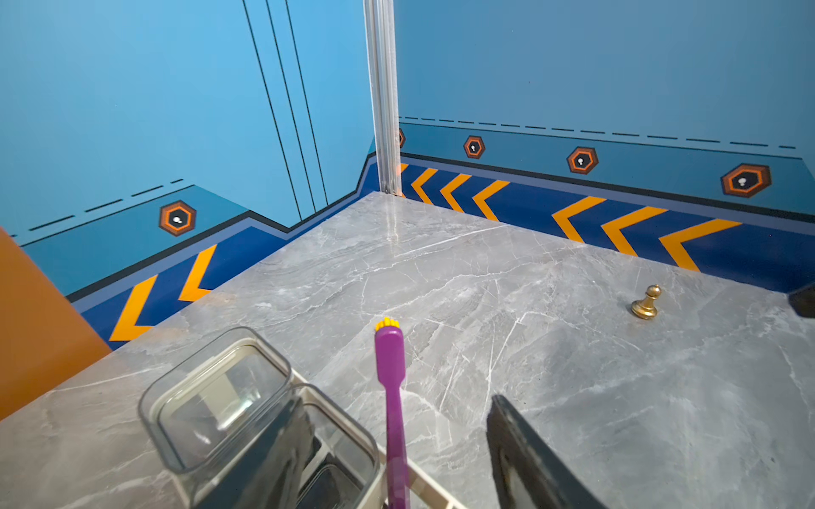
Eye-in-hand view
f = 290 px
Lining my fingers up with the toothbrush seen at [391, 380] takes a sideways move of 0.3 cm left.
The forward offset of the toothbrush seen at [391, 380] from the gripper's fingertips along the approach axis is 2.3 cm.
